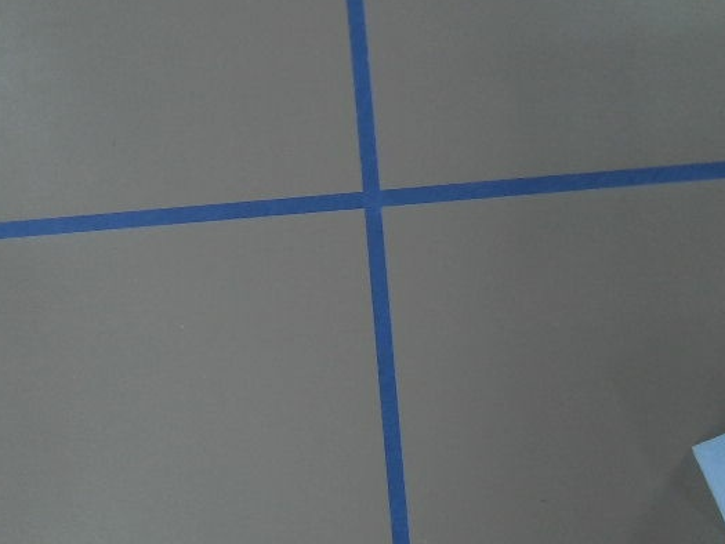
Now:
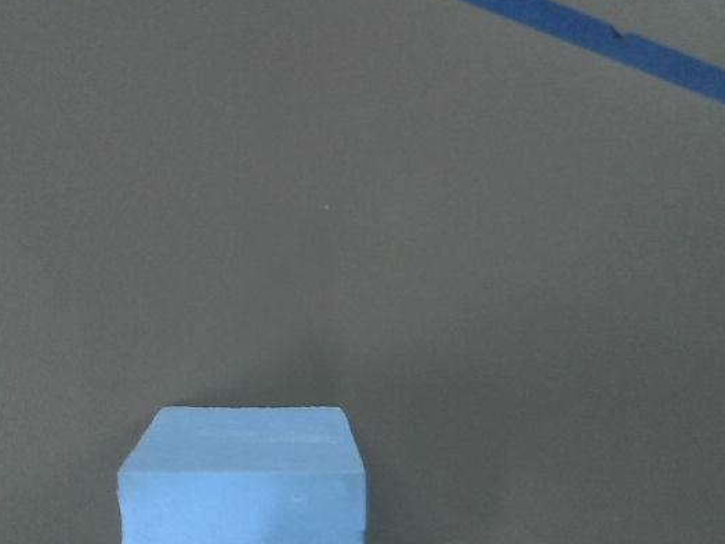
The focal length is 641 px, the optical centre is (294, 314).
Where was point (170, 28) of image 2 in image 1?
[619, 255]
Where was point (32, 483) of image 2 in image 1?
[636, 522]
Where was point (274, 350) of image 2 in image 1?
out of view
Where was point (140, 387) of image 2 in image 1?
[675, 445]
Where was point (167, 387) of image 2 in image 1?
[689, 439]
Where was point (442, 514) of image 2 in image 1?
out of view
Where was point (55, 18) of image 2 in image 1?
[560, 274]
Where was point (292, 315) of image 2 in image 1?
out of view
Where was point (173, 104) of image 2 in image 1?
[635, 291]
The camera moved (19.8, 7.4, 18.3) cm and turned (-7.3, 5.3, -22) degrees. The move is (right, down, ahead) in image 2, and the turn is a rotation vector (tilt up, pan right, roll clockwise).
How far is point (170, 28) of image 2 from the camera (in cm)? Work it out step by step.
In image 1: (619, 255)
Lens distortion: small
With the camera's turn undone = (619, 255) rotated by (7.3, -5.3, 22) degrees = (565, 289)
Shift in x = 565 - 170 = 395 px
Pixels from centre = 565 - 294 = 271 px
Depth = (focal length * move right - pixels from centre * move ahead) / shift = (641 * 19.8 - 271 * 18.3) / 395 = (12691.8 - 4959.3) / 395 = 7732.5 / 395 = 19.6 cm
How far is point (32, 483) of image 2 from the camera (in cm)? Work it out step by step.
In image 1: (636, 522)
Lens distortion: small
With the camera's turn undone = (636, 522) rotated by (7.3, -5.3, 22) degrees = (474, 523)
Shift in x = 474 - 32 = 442 px
Pixels from centre = 474 - 294 = 180 px
Depth = (focal length * move right - pixels from centre * move ahead) / shift = (641 * 19.8 - 180 * 18.3) / 442 = (12691.8 - 3294) / 442 = 9397.8 / 442 = 21.3 cm
